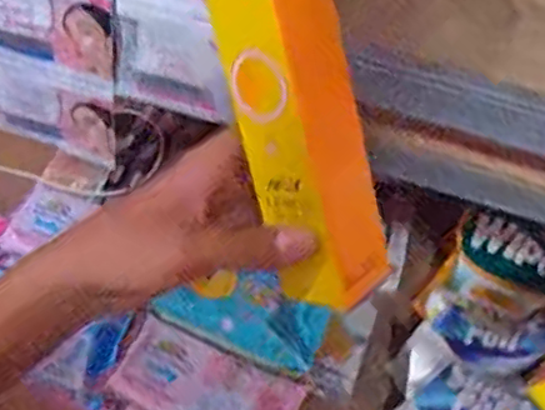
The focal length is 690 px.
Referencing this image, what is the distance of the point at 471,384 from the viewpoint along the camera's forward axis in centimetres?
67.1

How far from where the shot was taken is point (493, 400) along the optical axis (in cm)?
66.5

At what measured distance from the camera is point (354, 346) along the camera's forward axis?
84.1 centimetres

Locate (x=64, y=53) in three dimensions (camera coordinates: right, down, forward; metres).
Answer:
(-0.145, -0.106, 0.470)

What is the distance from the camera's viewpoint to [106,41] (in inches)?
17.92

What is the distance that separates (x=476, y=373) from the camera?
2.206 ft

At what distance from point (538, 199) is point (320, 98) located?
25.3 centimetres

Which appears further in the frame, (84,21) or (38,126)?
(38,126)

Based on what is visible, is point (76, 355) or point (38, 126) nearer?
point (38, 126)

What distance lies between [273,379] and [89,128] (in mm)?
331

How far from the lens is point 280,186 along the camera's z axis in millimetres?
314

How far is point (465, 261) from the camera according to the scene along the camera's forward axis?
0.767 metres

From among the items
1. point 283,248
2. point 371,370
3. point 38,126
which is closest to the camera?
point 283,248

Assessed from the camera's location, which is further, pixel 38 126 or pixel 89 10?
pixel 38 126

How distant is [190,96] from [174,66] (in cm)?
3.3

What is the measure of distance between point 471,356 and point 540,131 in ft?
0.986

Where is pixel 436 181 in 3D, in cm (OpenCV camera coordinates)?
(11.2, -1.6, 50.4)

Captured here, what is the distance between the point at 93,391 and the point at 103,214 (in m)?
0.405

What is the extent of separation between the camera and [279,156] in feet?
1.011

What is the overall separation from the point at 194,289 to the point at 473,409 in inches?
11.24

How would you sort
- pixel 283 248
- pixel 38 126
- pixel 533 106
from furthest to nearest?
1. pixel 38 126
2. pixel 533 106
3. pixel 283 248

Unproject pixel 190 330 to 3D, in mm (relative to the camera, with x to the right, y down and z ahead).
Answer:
(-85, 130, 710)

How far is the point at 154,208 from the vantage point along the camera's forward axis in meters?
0.323
